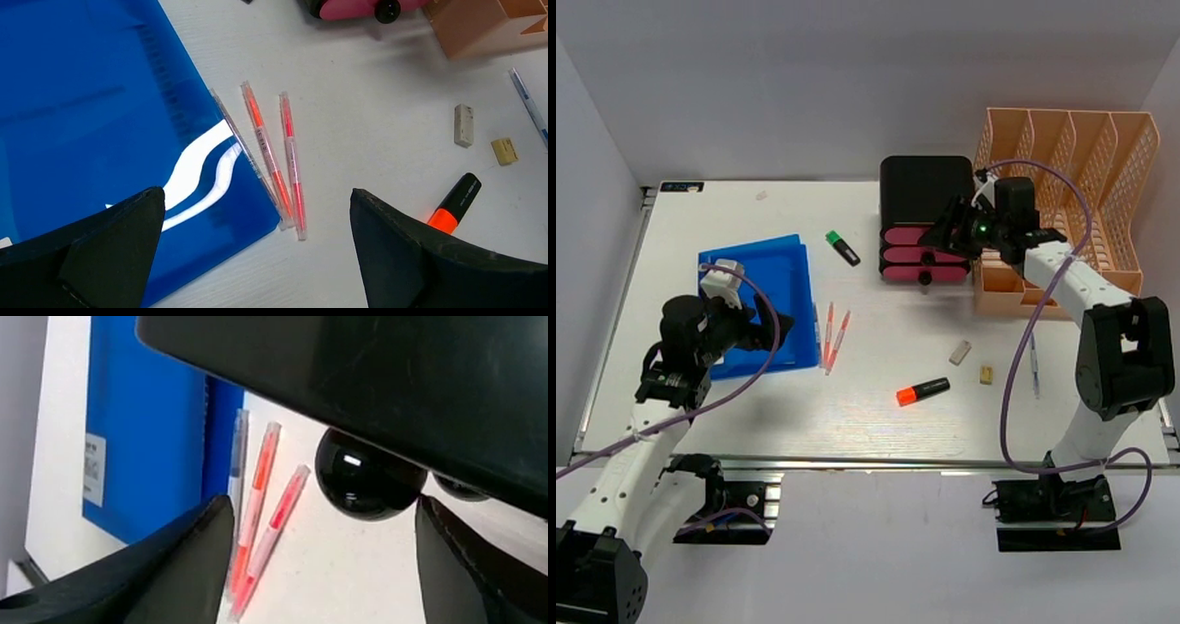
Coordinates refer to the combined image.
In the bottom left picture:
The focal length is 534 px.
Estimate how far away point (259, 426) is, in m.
0.408
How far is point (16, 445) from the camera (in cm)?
74.3
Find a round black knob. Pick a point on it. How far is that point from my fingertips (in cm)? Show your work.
Where the fingertips would meet: at (323, 508), depth ≈ 14.9 cm
Round black knob: at (366, 475), depth ≈ 13.7 cm
Ahead = object depth - fingertip depth = 13.7 - 14.9 = -1.2 cm
Right of the fingertips ≈ 1.2 cm
Down from the fingertips ≈ -1.0 cm
Straight-line distance = sqrt(ahead^2 + right^2 + down^2) = sqrt((-1.2)^2 + 1.2^2 + (-1.0)^2) = 2.0 cm
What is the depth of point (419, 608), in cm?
31.7
